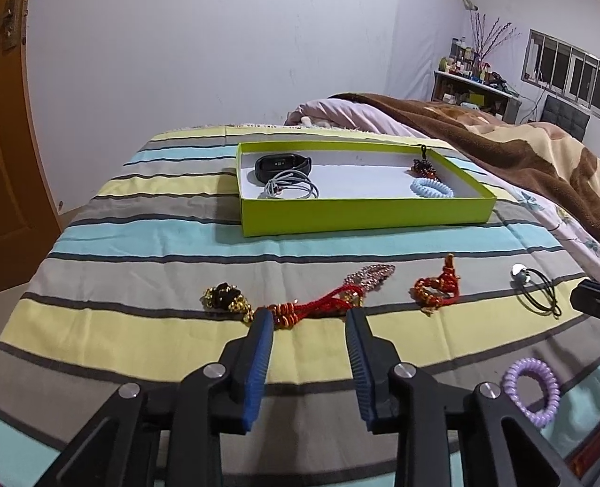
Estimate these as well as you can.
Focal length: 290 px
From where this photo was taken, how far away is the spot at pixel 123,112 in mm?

959 millimetres

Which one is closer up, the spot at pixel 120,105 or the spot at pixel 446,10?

the spot at pixel 120,105

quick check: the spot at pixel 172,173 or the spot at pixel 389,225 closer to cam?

the spot at pixel 389,225

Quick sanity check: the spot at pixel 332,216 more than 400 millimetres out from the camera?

no

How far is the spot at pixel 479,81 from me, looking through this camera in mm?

1878 millimetres

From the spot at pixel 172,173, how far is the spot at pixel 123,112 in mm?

982 millimetres

